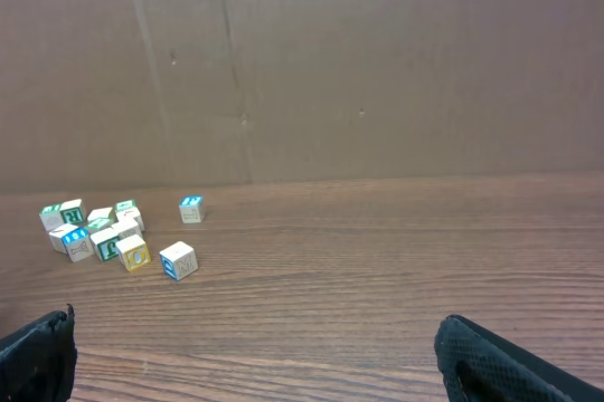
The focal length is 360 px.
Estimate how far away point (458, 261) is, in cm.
38.8
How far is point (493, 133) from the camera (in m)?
0.548
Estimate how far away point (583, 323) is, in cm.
29.8
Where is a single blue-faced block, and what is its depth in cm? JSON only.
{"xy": [179, 259], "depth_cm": 41.3}
